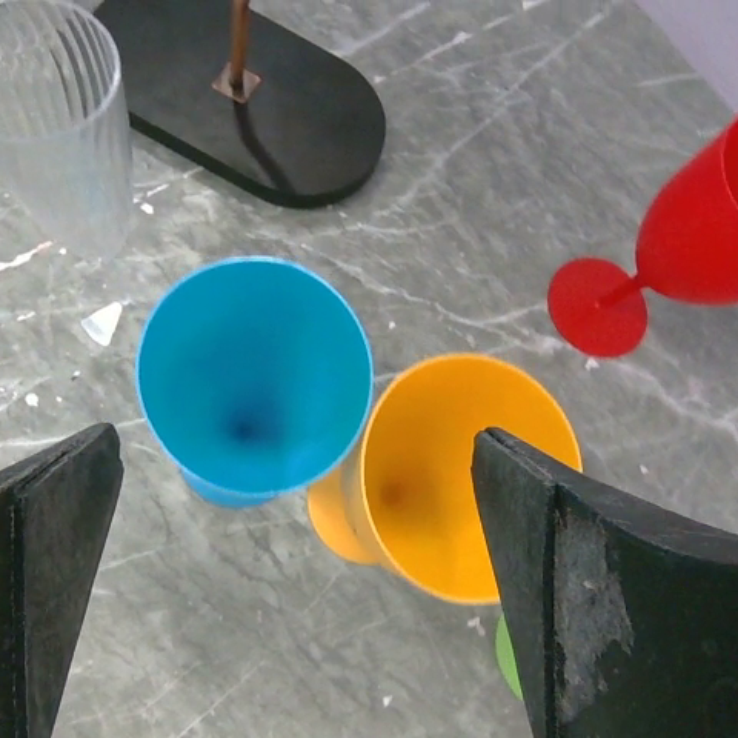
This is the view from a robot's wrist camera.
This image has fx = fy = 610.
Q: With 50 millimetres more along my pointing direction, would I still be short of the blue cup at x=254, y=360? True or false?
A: true
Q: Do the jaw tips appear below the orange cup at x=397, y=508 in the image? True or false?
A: false
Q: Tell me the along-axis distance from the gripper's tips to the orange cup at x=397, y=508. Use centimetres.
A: 6 centimetres
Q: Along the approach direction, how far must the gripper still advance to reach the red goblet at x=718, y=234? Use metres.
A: 0.14 metres
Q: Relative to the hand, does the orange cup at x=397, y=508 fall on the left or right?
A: right
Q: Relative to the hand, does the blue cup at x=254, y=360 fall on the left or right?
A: left
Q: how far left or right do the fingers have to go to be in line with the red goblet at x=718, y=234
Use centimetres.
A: 18 centimetres to the right
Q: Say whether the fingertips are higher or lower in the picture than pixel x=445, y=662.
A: higher
